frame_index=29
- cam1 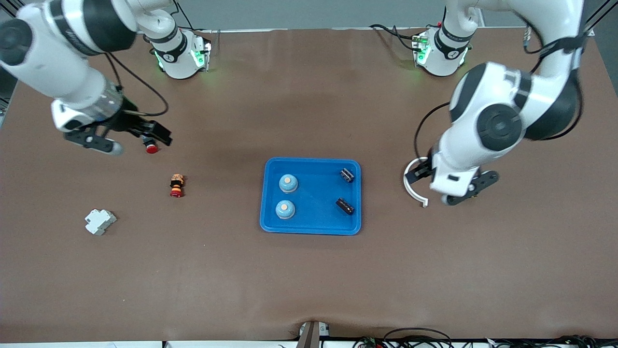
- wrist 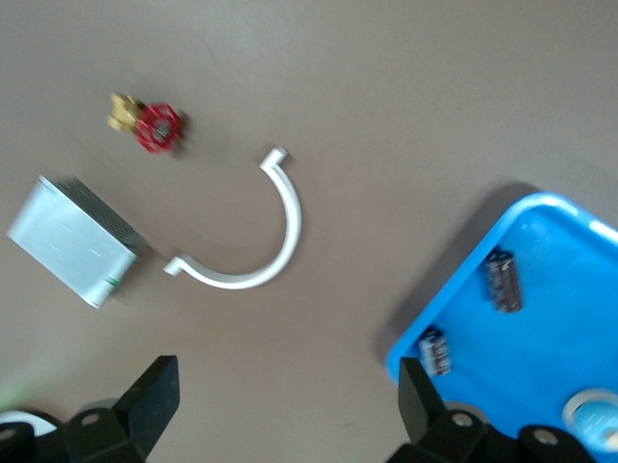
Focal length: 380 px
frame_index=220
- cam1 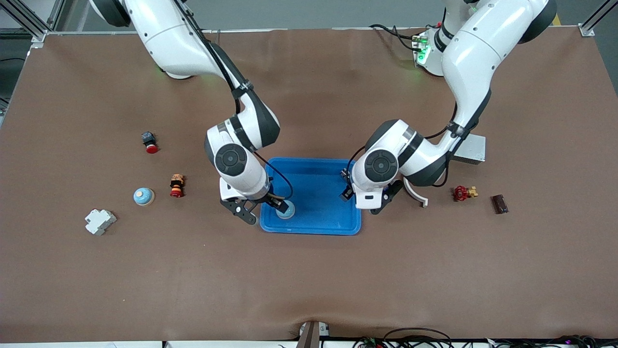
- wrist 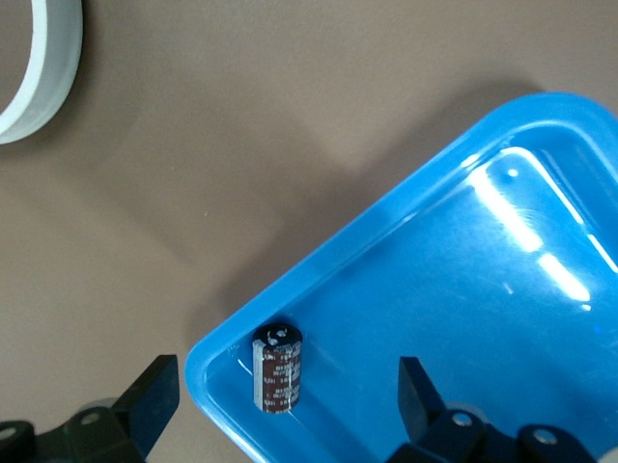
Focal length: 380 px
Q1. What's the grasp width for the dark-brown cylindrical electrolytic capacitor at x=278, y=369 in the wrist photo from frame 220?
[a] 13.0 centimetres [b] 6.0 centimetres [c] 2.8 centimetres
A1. c

